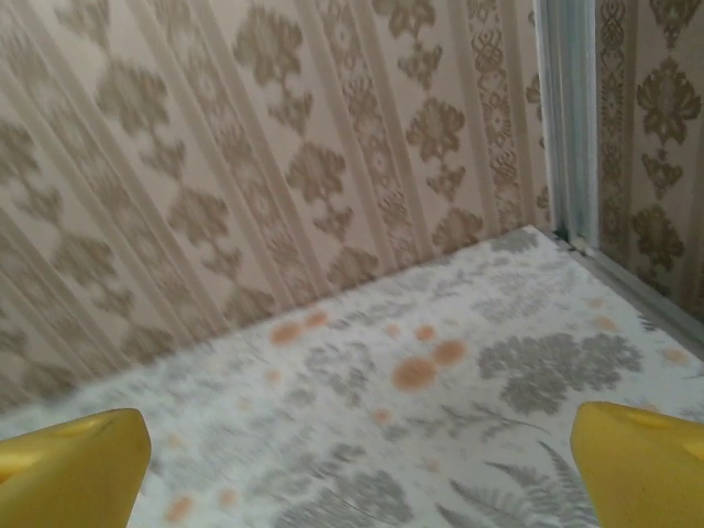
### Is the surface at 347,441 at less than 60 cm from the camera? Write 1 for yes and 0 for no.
1

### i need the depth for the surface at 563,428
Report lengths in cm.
32

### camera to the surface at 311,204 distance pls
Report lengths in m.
0.50

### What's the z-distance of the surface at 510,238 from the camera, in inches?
21

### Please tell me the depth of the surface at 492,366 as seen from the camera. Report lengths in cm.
39

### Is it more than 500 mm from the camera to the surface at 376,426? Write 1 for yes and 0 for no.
0

